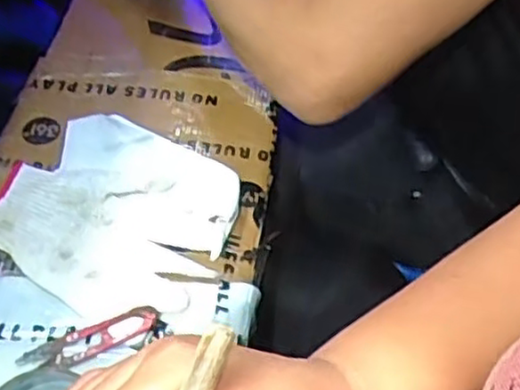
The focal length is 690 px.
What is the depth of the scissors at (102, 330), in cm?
50.5
